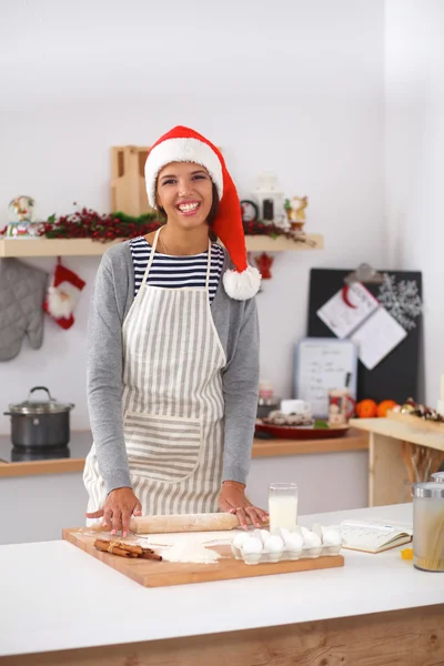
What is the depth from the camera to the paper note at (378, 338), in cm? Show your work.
Edges: (359, 360), (398, 323)
Real size across the view ≈ 22.5 cm
Size in pixels = √((398 − 359)² + (360 − 323)²) = 54 px
Focal length ≈ 1020 px
Depth = focal length × real size / size in pixels = 1020 × 22.5 / 54 = 425.0 cm
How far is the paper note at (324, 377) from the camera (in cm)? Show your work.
Edges: (324, 338), (324, 418)
Real size across the view ≈ 33.5 cm
Size in pixels = 418 − 338 = 80 px
Depth = focal length × real size / size in pixels = 1020 × 33.5 / 80 = 427.1 cm
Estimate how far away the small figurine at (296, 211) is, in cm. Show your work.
Edges: (296, 196), (296, 231)
Real size across the view ≈ 13.9 cm
Size in pixels = 231 − 196 = 35 px
Depth = focal length × real size / size in pixels = 1020 × 13.9 / 35 = 405.1 cm
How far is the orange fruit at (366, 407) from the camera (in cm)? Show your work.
Edges: (355, 408), (377, 408)
Real size across the view ≈ 8.9 cm
Size in pixels = 377 − 355 = 22 px
Depth = focal length × real size / size in pixels = 1020 × 8.9 / 22 = 412.6 cm
